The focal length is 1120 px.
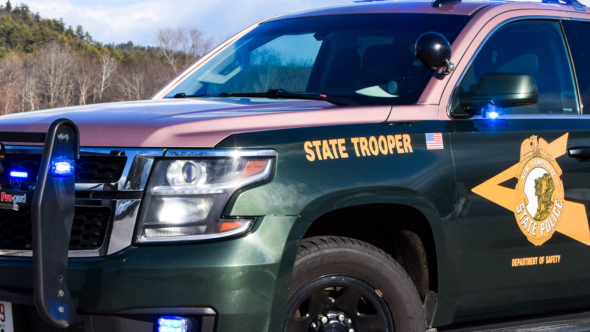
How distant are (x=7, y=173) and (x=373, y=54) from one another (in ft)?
6.67

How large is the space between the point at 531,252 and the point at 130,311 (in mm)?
2168

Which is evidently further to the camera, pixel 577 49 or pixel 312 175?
pixel 577 49

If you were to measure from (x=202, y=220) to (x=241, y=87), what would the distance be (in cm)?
168

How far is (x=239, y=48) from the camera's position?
6.76 m

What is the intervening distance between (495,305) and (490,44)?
4.54 ft

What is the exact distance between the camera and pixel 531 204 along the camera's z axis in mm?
5748

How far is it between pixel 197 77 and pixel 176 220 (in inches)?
83.6

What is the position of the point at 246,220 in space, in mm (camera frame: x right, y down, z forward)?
(-203, 230, 4757)

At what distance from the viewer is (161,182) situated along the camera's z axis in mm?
4710

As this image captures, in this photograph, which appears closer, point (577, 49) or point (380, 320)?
point (380, 320)

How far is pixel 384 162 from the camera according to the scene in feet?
17.1

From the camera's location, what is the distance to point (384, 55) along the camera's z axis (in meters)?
5.95

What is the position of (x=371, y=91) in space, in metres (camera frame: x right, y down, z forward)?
(0.39, -0.38, 5.72)

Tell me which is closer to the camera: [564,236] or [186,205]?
[186,205]

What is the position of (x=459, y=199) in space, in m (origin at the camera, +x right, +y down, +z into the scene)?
(0.80, 0.16, 5.45)

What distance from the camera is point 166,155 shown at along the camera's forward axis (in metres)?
4.72

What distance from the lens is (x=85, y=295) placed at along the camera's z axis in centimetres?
481

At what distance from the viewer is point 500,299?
5.74 metres

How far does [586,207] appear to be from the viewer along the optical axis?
5.98 meters

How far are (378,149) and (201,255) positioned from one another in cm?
103
